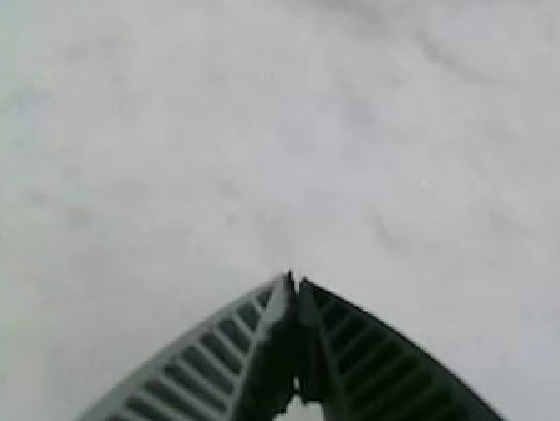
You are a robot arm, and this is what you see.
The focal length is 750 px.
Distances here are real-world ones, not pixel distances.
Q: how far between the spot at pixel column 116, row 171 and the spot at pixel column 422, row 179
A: Roughly 7.4 cm.
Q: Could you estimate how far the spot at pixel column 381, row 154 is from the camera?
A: Roughly 14.5 cm.
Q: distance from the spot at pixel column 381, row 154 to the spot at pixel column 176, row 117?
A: Roughly 5.1 cm.
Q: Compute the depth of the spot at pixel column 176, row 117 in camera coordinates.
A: Roughly 17.1 cm.
